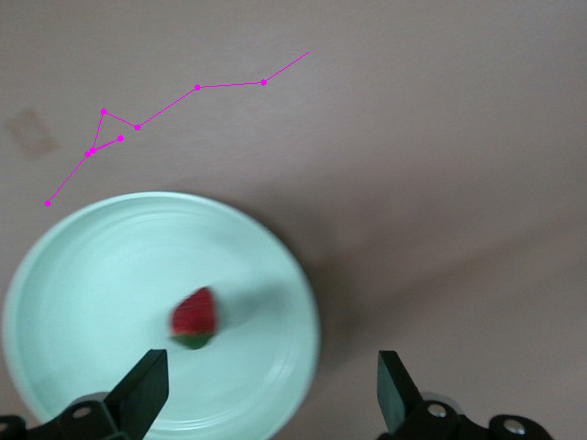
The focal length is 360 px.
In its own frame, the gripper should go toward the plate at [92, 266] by 128 mm to the left and 27 mm up.
